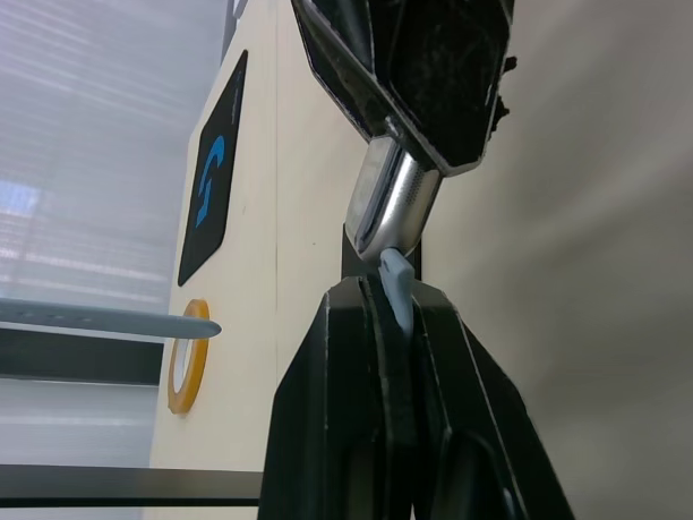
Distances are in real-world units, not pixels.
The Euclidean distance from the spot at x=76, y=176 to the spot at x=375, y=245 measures 0.90 meters.
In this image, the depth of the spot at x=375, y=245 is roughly 0.08 meters.
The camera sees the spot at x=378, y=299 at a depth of 0.08 meters.
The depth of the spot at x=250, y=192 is 0.40 meters.
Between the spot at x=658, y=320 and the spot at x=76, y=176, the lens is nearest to the spot at x=658, y=320.
